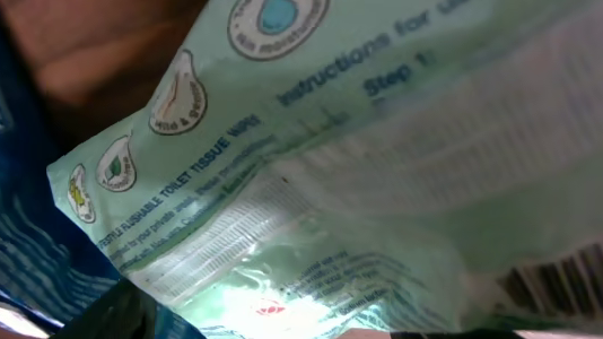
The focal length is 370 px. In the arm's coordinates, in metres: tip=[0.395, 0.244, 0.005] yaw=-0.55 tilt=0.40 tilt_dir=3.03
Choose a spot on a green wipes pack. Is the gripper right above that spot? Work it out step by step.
Green wipes pack: pixel (354, 181)
Going straight down, the gripper lands at: (259, 291)
Error right in the picture ≈ 0.018 m
Error up in the picture ≈ 0.045 m
Picture right, in the arm's axes = (cos(yaw), sin(yaw)) = (cos(-0.55), sin(-0.55)) = (0.853, -0.523)
Picture up, in the arm's axes = (-sin(yaw), cos(yaw)) = (0.523, 0.853)
Move = error right · picture right + error up · picture up = 0.018 · (0.853, -0.523) + 0.045 · (0.523, 0.853) = (0.039, 0.029) m
Target = tip + move = (0.395, 0.244) + (0.039, 0.029) = (0.434, 0.273) m
Distance to move = √(0.039² + 0.029²) = 0.049 m
Lined up (within 0.02 m)? 0.049 ≥ 0.02, so no
